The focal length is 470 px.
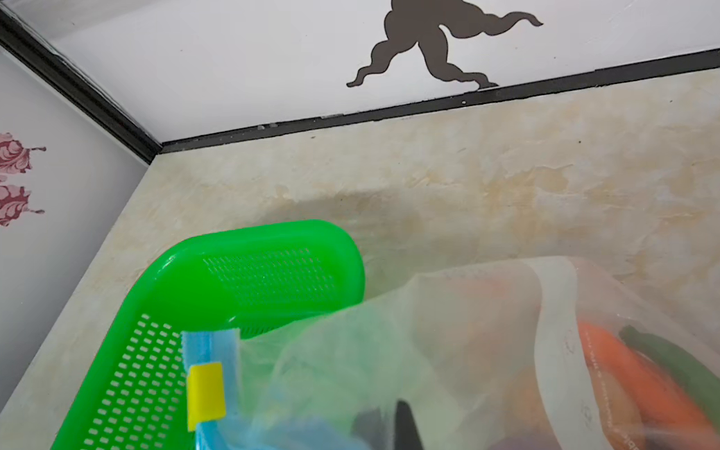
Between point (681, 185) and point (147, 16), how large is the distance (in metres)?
0.638

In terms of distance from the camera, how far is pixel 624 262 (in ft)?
1.141

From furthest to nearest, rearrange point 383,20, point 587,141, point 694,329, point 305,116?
1. point 305,116
2. point 383,20
3. point 587,141
4. point 694,329

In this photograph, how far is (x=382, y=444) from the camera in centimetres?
8.4

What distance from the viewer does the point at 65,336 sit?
0.676 metres

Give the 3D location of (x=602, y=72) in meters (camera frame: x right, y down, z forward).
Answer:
(0.252, -0.149, 0.457)

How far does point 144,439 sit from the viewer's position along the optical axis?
18.44 inches

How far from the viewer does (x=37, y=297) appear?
748 millimetres

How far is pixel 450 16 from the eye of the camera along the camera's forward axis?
0.478 m

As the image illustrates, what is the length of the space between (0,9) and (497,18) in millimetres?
698

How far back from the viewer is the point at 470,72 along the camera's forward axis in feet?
1.717

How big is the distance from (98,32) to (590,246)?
0.689m

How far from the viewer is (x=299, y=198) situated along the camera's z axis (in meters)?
0.576

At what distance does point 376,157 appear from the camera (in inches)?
21.38

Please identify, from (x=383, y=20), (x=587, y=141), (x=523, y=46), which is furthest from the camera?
(x=383, y=20)

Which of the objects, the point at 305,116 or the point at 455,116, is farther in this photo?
the point at 305,116

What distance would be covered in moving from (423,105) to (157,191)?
17.71 inches

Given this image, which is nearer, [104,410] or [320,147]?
[104,410]

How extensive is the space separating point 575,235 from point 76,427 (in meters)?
0.443

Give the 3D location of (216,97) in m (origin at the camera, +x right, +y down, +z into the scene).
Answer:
(-0.217, -0.186, 0.706)

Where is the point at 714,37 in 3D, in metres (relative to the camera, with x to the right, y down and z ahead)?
(0.334, -0.165, 0.405)

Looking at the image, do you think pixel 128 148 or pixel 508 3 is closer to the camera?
pixel 508 3

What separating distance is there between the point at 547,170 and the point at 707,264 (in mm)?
142
